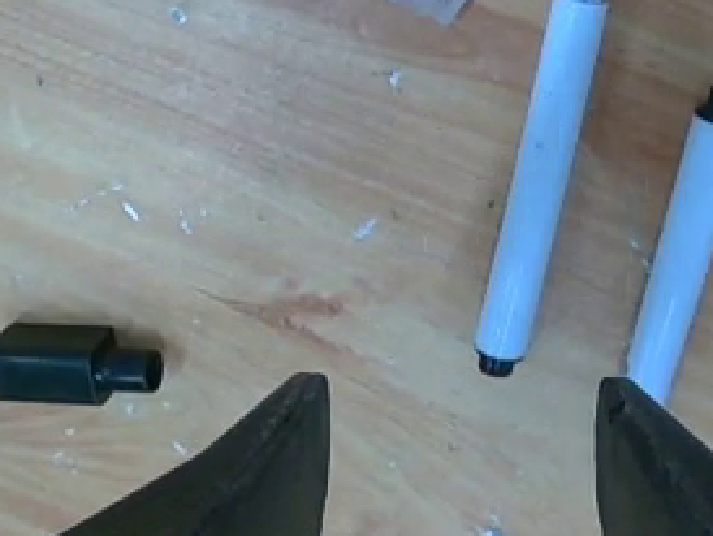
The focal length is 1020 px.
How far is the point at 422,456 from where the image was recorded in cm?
21.0

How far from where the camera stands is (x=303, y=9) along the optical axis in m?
0.18

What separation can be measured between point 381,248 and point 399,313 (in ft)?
0.05

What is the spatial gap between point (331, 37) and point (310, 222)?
0.116 feet

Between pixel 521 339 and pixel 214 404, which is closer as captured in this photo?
pixel 521 339

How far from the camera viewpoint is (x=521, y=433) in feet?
0.66

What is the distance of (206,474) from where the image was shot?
0.11 metres

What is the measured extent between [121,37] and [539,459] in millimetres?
114

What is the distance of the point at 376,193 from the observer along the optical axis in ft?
0.61

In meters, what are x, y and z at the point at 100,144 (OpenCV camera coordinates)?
(-0.047, -0.023, 0.196)

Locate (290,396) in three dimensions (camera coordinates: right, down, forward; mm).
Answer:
(-9, 17, 139)

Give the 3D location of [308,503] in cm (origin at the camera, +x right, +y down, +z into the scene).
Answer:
(-0.6, 3.0, 12.9)

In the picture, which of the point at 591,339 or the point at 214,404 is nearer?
the point at 591,339

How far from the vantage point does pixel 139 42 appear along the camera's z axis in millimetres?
186

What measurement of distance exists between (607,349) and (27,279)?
0.384 ft

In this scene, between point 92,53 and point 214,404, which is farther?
point 214,404

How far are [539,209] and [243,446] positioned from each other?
0.256ft

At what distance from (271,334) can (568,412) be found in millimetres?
61

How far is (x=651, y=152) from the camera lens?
0.17 meters

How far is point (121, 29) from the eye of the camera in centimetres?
18.5

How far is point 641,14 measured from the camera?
16.3cm
